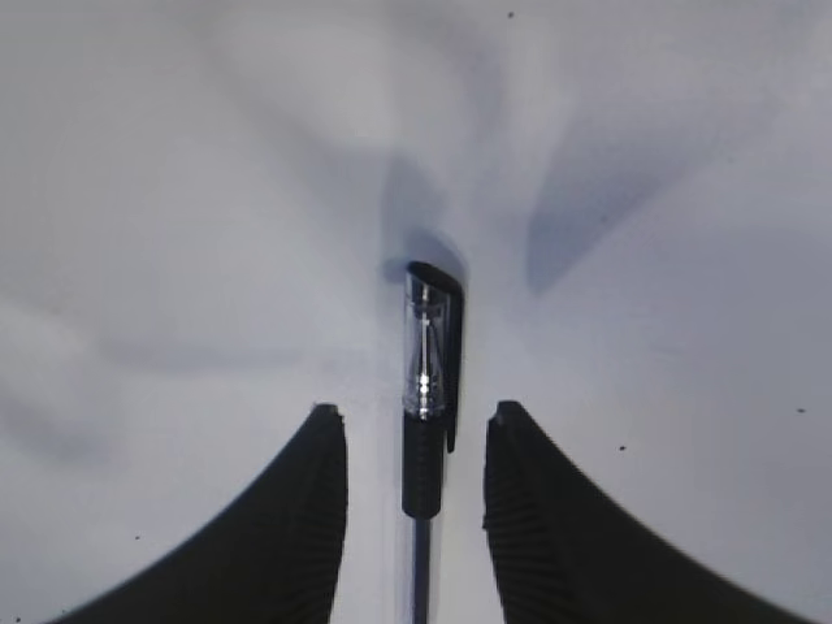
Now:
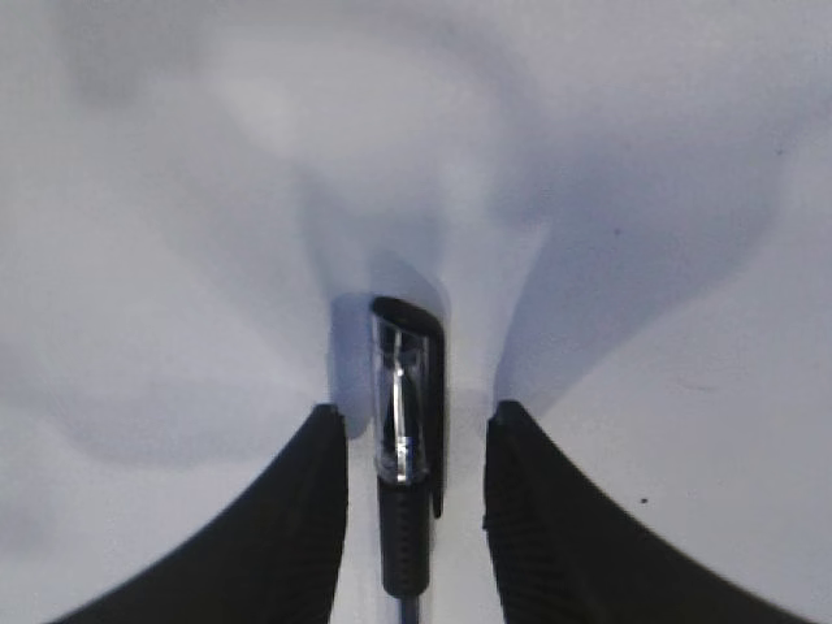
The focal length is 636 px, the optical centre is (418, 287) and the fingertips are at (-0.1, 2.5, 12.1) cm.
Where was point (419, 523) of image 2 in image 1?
[435, 451]
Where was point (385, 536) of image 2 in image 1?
[406, 461]
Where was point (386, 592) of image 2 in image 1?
[404, 512]
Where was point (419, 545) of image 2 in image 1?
[435, 471]
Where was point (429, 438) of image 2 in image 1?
[447, 379]
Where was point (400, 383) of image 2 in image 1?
[426, 330]
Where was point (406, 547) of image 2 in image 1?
[423, 472]
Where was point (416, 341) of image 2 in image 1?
[441, 297]
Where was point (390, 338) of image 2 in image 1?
[419, 293]
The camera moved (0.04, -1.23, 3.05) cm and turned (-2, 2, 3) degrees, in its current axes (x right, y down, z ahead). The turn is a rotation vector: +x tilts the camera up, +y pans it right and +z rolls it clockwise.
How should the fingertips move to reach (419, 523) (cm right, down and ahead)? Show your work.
Match in image 1: (435, 451)
Lens distortion: small
Without the rotation = (435, 451) rotated by (2, -2, -3) degrees = (421, 427)
Parallax in y = 427 - 523 = -96 px
Pixels from centre = 427 - 287 = 140 px
Depth = (focal length * move down - pixels from centre * move ahead) / parallax = (636 * (-1.23) - 140 * 3.05) / (-96) = (-782.28 - 427) / (-96) = -1209.28 / (-96) = 12.6 cm
Right of the camera = (x - centre x) * depth / focal length = (419 - 418) * 12.6 / 636 = 0.0 cm
Down from the camera = (y - centre y) * depth / focal length = (523 - 287) * 12.6 / 636 = 4.7 cm
Offset = (right, down, depth) - fingertips = (0.0, 4.7, 12.6) - (-0.1, 2.5, 12.1) = (0.1, 2.2, 0.5) cm
If I closed now, would that point be between the fingertips? no
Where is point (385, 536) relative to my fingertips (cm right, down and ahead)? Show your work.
Match in image 1: (406, 461)
Lens distortion: small
Without the rotation = (406, 461) rotated by (2, -2, -3) degrees = (392, 438)
Parallax in y = 438 - 536 = -98 px
Pixels from centre = 438 - 287 = 151 px
Depth = (focal length * move down - pixels from centre * move ahead) / parallax = (636 * (-1.23) - 151 * 3.05) / (-98) = (-782.28 - 460.55) / (-98) = -1242.83 / (-98) = 12.7 cm
Right of the camera = (x - centre x) * depth / focal length = (385 - 418) * 12.7 / 636 = -0.7 cm
Down from the camera = (y - centre y) * depth / focal length = (536 - 287) * 12.7 / 636 = 5.0 cm
Offset = (right, down, depth) - fingertips = (-0.7, 5.0, 12.7) - (-0.1, 2.5, 12.1) = (-0.6, 2.5, 0.6) cm
If I closed now, would that point be between the fingertips? no
